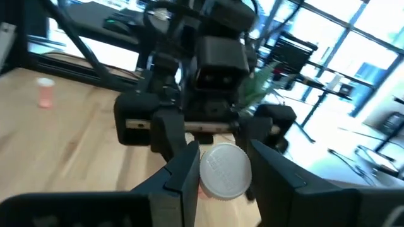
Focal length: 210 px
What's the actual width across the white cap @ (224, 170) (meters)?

My estimate is 0.024 m.

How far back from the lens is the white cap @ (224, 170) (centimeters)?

The depth is 9.1 cm.

